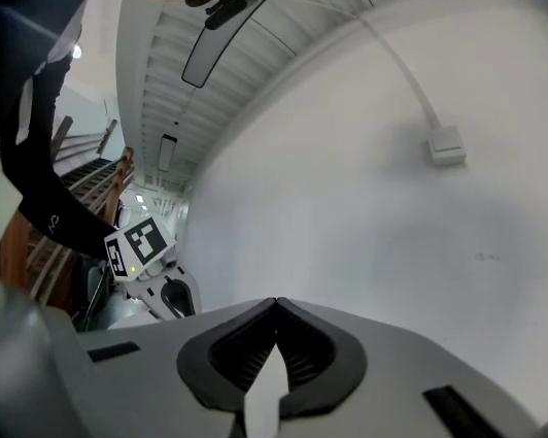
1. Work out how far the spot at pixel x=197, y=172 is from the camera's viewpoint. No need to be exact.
2.58 m
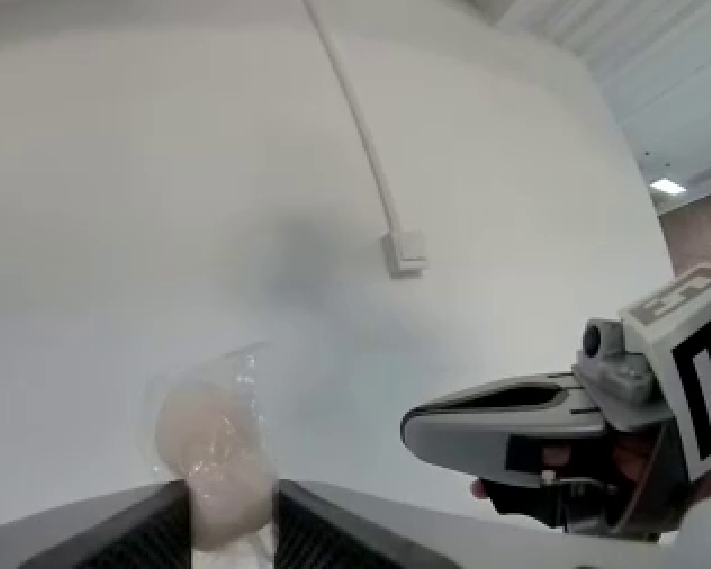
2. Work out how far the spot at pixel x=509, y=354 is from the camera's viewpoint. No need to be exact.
0.88 m
